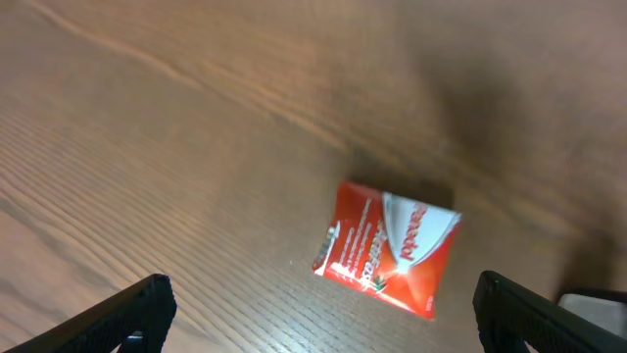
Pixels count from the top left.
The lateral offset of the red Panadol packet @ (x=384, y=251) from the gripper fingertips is 2 inches to the right.
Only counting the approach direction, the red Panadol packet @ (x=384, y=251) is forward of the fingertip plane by 4 inches.
